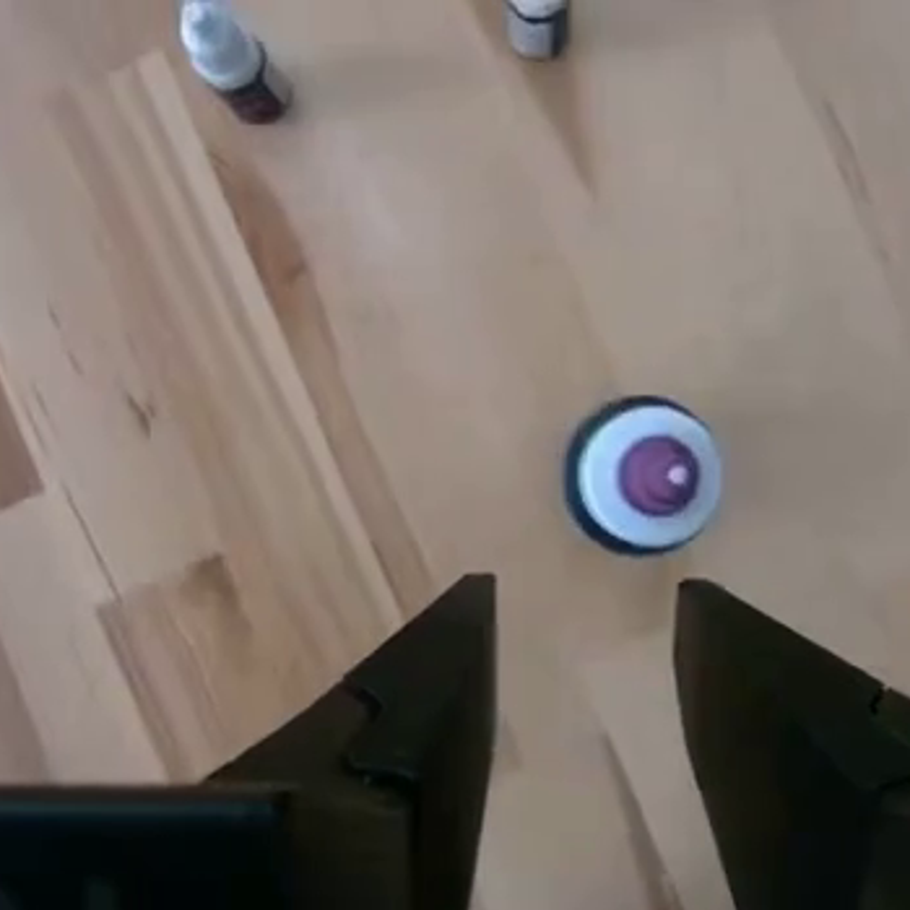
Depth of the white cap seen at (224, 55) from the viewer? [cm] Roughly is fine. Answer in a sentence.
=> From the lens, the white cap seen at (224, 55) is about 22 centimetres away.
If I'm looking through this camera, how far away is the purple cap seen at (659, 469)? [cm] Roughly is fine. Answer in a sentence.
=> The range from the camera to the purple cap seen at (659, 469) is 16 centimetres.
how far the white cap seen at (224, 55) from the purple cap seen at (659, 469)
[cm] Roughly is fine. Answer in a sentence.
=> The distance of the white cap seen at (224, 55) from the purple cap seen at (659, 469) is about 17 centimetres.
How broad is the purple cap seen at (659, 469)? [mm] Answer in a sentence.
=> The purple cap seen at (659, 469) has a width of 14 millimetres.
